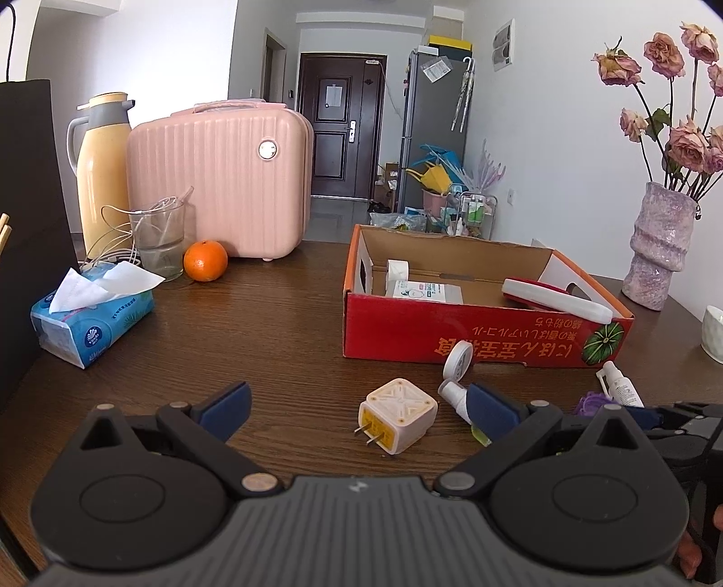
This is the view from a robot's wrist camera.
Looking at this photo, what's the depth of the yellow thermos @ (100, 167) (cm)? approx. 43 centimeters
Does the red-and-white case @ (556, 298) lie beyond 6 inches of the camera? yes
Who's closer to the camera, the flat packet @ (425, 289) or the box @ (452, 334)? the box
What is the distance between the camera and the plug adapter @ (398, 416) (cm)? approx. 22 centimeters
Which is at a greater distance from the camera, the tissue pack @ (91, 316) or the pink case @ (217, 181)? the pink case
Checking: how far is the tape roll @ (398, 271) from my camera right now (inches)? approx. 17 inches
